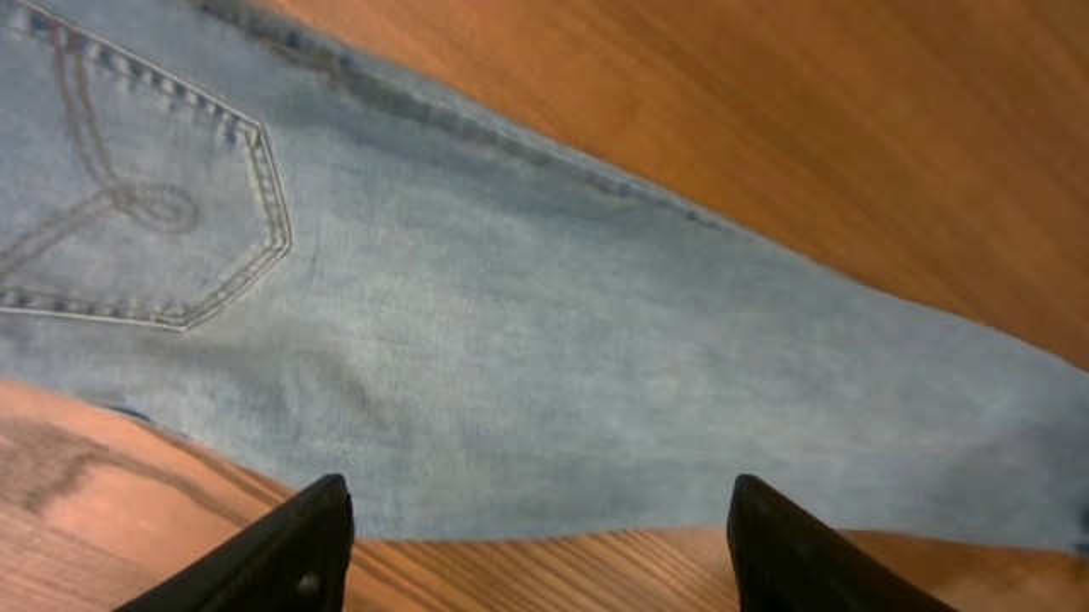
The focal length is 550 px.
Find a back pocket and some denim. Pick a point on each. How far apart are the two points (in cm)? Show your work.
Back pocket: at (145, 230), depth ≈ 27.4 cm
Denim: at (330, 272), depth ≈ 29.8 cm
Offset in the image plane ≈ 8.7 cm
Depth offset = 29.8 - 27.4 = 2.4 cm
Straight-line distance = √(offset in the image plane² + depth offset²) = √(8.7² + 2.4²) = 9.0 cm
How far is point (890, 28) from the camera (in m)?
0.398
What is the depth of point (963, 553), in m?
0.425
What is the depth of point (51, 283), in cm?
26.4
